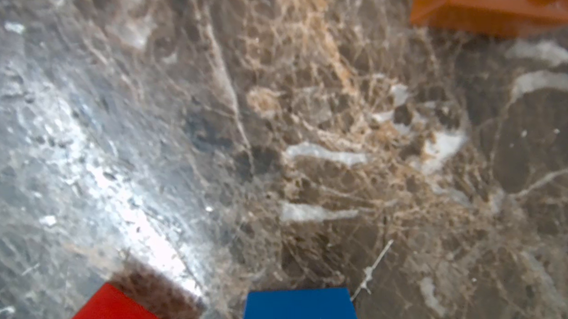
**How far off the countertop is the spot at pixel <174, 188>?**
About 0.0 cm.

